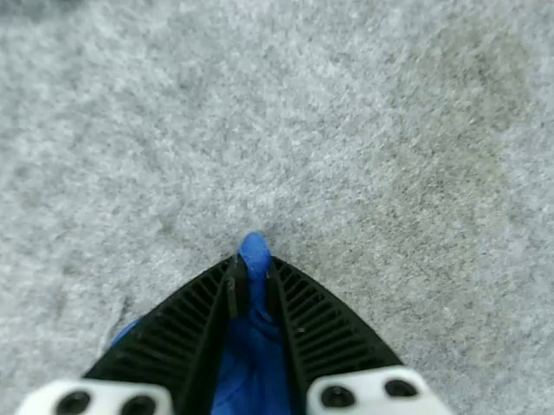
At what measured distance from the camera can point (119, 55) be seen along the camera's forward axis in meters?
0.107

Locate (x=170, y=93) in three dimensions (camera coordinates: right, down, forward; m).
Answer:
(-0.027, -0.030, 0.110)

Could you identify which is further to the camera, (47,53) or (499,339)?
(499,339)

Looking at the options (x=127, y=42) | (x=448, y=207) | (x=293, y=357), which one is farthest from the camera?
(x=448, y=207)

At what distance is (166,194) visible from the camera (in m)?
0.117

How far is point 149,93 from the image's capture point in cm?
11.0

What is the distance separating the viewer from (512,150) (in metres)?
0.127

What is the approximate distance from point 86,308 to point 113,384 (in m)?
0.055

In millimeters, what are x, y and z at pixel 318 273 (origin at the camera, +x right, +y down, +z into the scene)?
(17, 24, 131)

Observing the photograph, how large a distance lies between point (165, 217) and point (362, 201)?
0.062m

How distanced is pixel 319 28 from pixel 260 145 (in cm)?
3.7

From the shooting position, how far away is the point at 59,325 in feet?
0.401

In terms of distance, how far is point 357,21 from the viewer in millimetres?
112

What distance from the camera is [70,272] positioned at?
0.119 metres

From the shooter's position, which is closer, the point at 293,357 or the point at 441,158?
the point at 293,357

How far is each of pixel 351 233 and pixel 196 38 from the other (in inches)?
2.96

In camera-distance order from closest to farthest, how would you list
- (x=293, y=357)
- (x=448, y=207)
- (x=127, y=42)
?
(x=293, y=357), (x=127, y=42), (x=448, y=207)

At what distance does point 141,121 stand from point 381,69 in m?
0.071

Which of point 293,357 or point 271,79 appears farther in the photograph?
point 271,79

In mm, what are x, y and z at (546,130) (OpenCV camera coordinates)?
(90, -23, 127)

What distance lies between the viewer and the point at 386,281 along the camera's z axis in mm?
134

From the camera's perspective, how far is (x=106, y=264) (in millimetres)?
120

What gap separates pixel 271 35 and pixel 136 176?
0.056m
